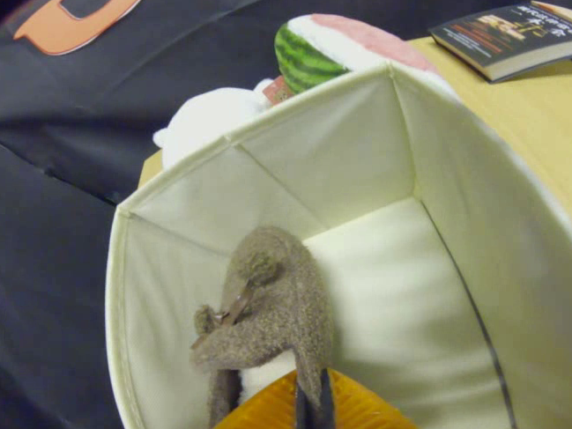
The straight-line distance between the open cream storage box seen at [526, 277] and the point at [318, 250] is 0.181 m.
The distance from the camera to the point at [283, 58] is 0.292 m.
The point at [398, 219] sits 0.227 m from the camera.
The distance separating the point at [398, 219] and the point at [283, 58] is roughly 0.252 m.
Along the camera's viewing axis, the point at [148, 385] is 0.112 m out.
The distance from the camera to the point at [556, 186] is 0.173 m.
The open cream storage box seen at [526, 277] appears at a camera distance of 0.080 m.
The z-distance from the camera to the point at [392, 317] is 0.183 m.
